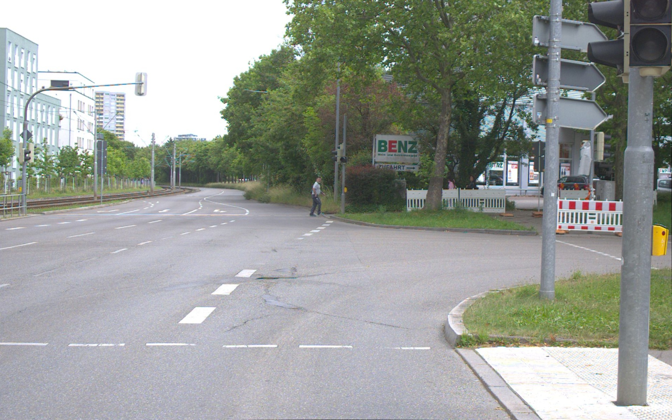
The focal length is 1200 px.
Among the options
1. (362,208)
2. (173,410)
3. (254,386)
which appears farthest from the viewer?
(362,208)

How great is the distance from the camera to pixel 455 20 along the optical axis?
153 feet

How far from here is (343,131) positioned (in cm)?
6361

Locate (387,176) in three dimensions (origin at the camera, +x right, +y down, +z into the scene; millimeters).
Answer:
(2408, -1291, 53476)

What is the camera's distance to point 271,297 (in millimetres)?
15538

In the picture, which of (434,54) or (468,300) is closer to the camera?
(468,300)

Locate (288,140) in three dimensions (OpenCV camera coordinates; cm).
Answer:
(-265, -386, 7112)

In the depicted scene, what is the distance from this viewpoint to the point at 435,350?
440 inches

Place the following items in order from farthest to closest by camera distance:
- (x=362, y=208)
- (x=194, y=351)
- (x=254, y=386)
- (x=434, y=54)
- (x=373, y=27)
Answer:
(x=362, y=208) > (x=434, y=54) > (x=373, y=27) > (x=194, y=351) > (x=254, y=386)

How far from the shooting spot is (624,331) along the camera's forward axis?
38.3ft

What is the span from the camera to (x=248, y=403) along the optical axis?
331 inches

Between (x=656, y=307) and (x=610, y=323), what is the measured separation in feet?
6.40

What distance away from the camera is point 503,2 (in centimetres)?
3881

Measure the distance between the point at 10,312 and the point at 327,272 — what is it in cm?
720

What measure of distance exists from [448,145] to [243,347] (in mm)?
35911

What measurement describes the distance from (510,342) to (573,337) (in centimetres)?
68

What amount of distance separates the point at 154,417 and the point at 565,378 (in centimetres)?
331

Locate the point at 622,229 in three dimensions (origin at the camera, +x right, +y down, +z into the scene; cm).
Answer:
(872, 70, 3621)

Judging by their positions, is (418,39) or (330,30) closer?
(330,30)

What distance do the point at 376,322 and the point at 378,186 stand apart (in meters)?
40.5

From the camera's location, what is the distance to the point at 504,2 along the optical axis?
127 feet

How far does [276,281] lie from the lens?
1789 cm

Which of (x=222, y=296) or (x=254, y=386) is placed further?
(x=222, y=296)
